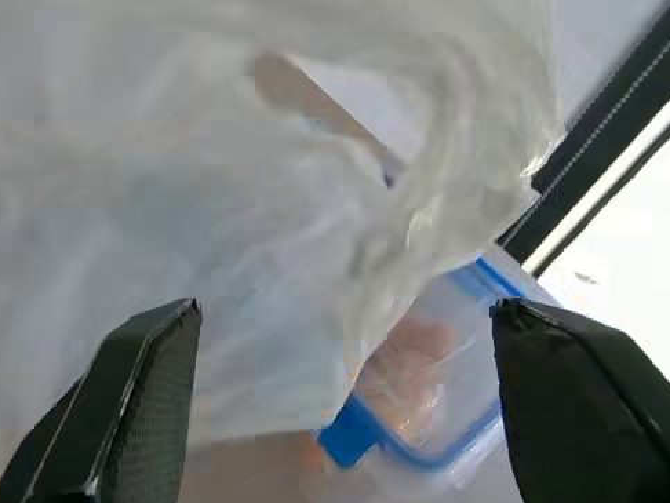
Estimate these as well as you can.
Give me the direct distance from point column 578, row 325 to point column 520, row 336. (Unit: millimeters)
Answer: Approximately 12 mm.
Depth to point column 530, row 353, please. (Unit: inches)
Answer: Approximately 3.4 in.
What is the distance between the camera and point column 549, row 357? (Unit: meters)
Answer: Approximately 0.080 m.
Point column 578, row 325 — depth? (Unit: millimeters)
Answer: Approximately 80 mm.
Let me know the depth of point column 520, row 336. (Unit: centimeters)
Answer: Approximately 9.0 cm.
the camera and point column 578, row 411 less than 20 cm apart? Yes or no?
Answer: Yes.
